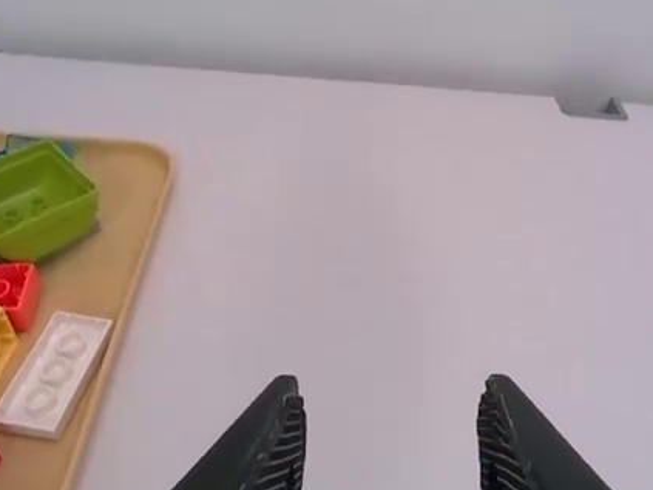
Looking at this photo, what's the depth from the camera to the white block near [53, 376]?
approximately 12.1 inches

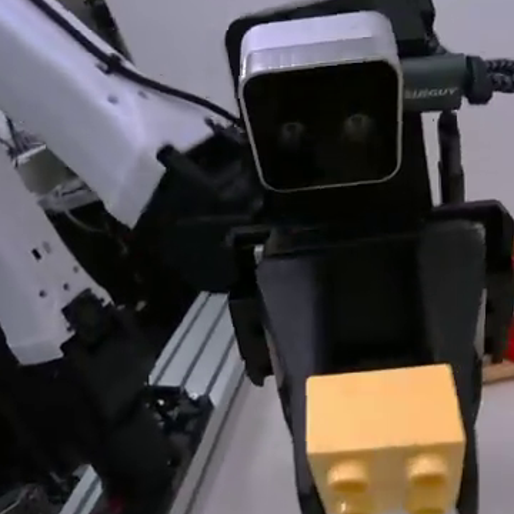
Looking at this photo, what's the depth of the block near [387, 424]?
approximately 4.5 inches

